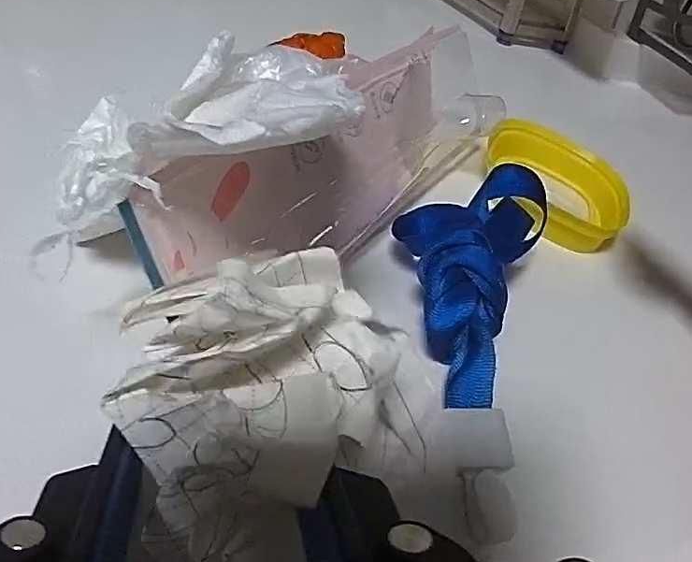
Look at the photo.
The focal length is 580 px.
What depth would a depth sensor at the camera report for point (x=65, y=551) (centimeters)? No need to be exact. 7 cm, roughly.
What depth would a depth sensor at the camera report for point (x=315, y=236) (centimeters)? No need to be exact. 18 cm, roughly.
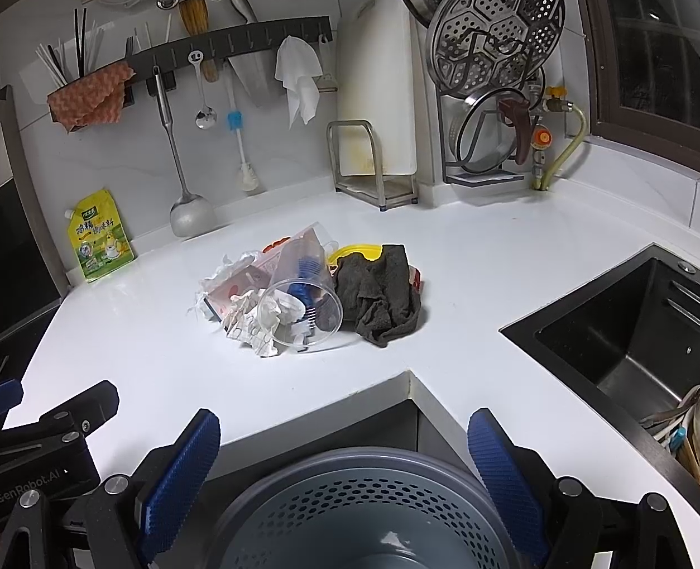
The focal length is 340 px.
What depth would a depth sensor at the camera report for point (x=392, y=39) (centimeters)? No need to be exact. 47 cm, roughly.
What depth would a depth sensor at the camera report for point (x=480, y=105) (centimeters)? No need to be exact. 47 cm, roughly.
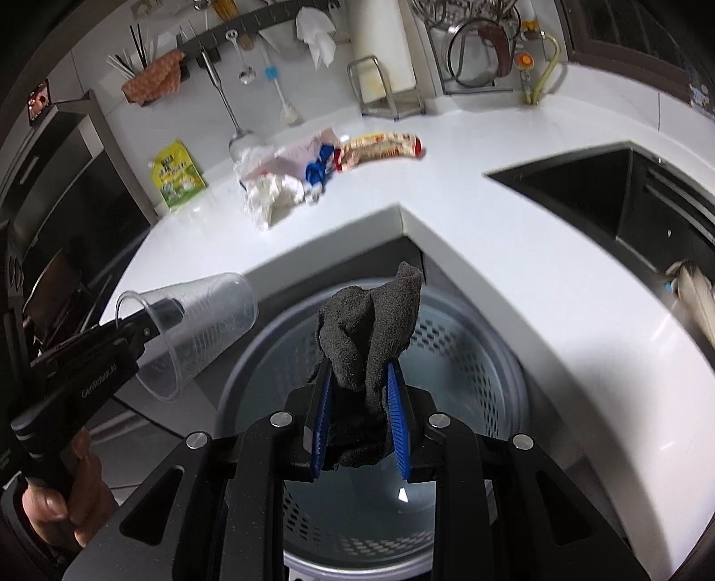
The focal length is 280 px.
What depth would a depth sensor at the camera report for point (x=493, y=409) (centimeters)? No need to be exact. 20 cm, roughly.
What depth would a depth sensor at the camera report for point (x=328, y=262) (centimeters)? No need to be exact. 26 cm, roughly.
